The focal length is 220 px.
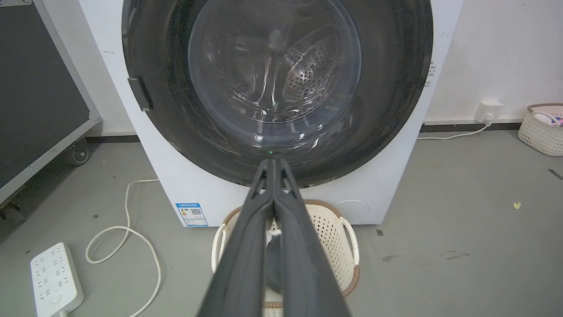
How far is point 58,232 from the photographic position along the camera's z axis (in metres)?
0.718

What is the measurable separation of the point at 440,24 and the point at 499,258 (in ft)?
2.155

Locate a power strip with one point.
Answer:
(54, 279)

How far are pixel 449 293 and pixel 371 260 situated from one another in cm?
19.2

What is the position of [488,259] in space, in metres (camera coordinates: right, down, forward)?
(0.583, 0.293, 0.560)

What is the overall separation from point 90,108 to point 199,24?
104.0 centimetres

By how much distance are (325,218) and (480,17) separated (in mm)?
965

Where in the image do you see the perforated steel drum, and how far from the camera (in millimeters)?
(308,74), 411 millimeters

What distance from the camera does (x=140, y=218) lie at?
0.742 meters

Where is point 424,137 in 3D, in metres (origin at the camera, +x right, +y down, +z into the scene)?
(0.714, -0.084, 1.032)

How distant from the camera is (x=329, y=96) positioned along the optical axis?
1.417 ft

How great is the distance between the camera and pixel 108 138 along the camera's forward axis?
3.779ft

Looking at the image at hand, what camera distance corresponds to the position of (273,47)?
381 millimetres

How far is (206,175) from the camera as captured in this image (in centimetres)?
52.9

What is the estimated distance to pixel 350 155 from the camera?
1.388ft

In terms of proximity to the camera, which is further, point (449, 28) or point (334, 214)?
point (334, 214)

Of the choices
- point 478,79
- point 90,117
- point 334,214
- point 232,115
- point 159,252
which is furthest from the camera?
point 90,117

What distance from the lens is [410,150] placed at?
1.541ft

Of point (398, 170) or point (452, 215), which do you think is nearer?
point (398, 170)

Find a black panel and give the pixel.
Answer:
[39,87]
